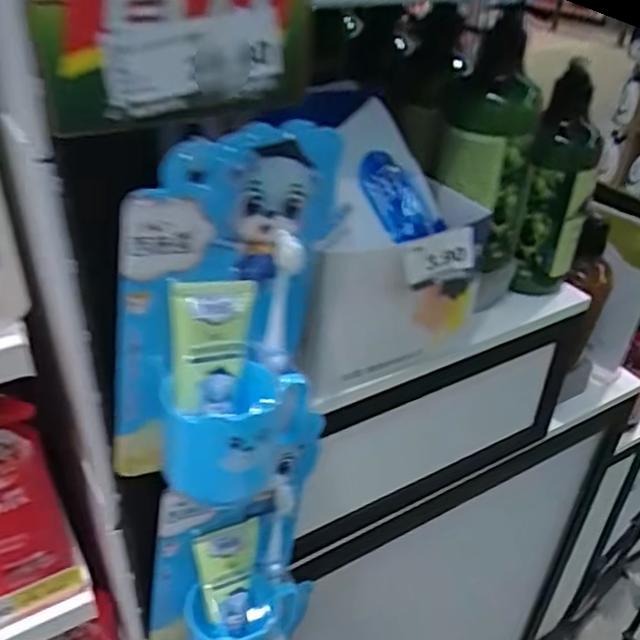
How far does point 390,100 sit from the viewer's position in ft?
1.945

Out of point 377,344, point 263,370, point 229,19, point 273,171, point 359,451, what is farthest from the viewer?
point 359,451

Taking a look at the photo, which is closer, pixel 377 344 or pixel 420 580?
pixel 377 344

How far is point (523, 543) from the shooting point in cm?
101.7

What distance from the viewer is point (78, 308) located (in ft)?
1.314

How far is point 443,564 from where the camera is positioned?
3.434ft

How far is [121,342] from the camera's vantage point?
0.379 m

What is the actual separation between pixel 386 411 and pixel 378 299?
13.3cm

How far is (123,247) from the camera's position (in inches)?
13.79

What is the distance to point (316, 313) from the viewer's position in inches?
18.32

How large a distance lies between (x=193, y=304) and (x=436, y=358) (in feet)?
0.873

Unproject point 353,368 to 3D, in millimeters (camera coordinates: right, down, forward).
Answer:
(26, 39, 518)

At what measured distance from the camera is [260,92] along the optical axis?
1.144 ft

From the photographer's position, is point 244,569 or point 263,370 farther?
point 244,569

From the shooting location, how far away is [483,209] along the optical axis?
527mm

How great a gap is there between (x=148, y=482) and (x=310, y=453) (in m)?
0.131

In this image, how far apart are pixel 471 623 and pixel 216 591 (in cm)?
67.1

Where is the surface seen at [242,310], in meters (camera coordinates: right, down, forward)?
(-0.048, -0.006, 0.400)

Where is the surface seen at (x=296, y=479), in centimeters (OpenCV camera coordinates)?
(-1.9, 13.0, 53.1)

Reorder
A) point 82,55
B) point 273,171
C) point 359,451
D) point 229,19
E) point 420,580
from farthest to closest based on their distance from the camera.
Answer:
1. point 420,580
2. point 359,451
3. point 273,171
4. point 229,19
5. point 82,55

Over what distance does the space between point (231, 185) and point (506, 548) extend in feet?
2.832

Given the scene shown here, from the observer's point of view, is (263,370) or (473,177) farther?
(473,177)

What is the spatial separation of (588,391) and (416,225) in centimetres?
45.8
